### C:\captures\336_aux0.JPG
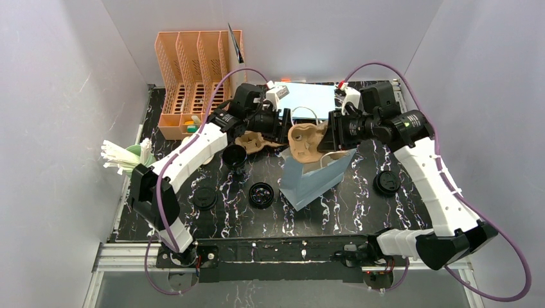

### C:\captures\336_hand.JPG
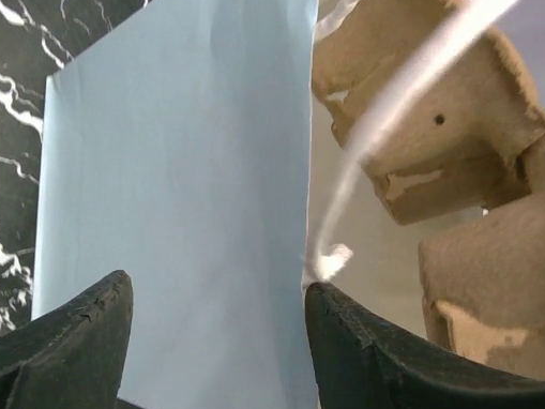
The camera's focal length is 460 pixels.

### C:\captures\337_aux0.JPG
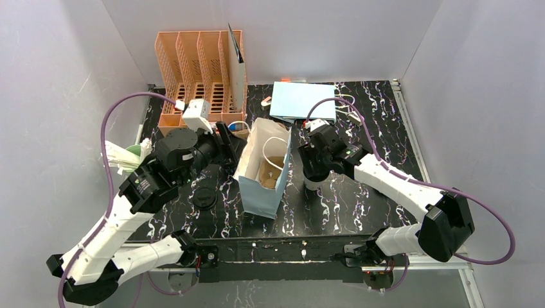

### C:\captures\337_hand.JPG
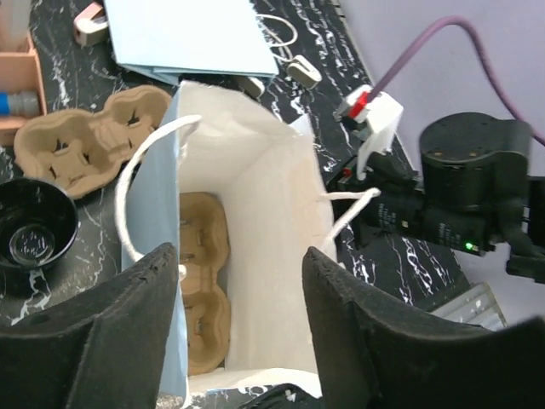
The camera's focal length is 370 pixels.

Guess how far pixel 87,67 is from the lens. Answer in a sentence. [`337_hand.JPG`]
From where the picture was taken, pixel 87,67 is about 51.2 cm away.
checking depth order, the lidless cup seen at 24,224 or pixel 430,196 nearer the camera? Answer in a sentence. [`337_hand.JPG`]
Between the lidless cup seen at 24,224 and pixel 430,196, the lens is nearest to pixel 430,196.
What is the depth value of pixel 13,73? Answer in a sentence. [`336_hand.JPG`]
Pixel 13,73 has a depth from the camera of 31.9 cm.
